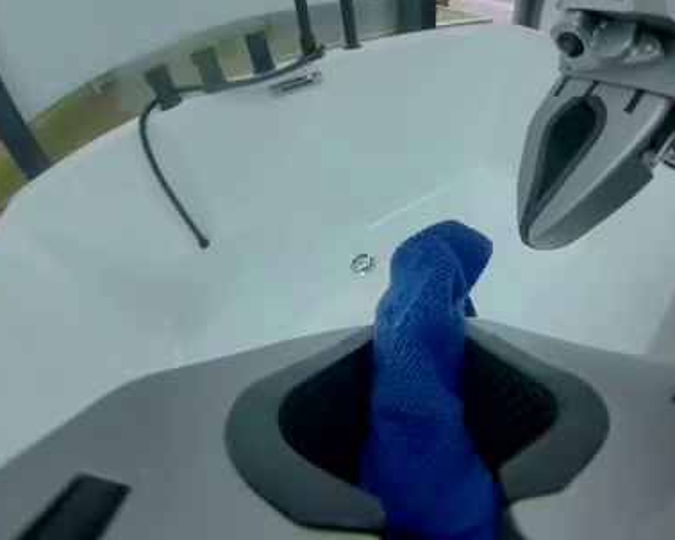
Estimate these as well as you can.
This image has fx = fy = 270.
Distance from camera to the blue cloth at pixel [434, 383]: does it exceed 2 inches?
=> Yes
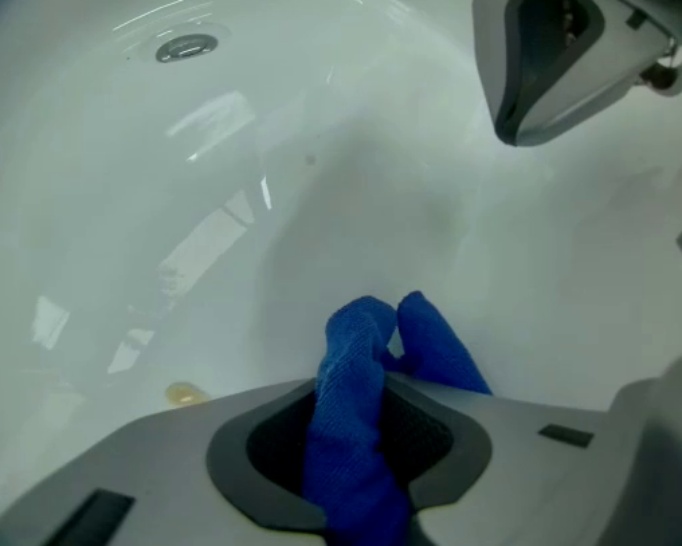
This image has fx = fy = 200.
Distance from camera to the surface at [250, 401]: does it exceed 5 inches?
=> No
